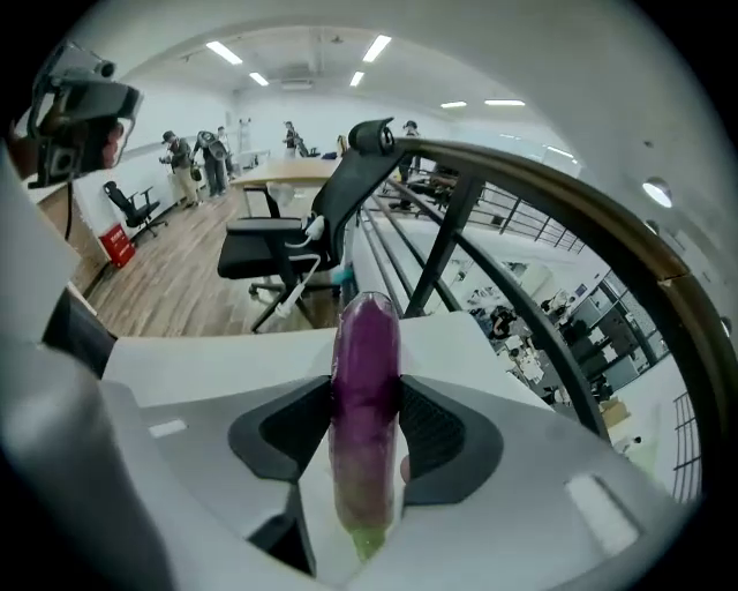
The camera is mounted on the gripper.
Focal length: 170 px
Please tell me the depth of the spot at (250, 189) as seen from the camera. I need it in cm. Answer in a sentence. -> The depth at the spot at (250, 189) is 76.9 centimetres.
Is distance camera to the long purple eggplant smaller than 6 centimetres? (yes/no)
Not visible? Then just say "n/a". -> no
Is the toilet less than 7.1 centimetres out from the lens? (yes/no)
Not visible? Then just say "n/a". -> n/a
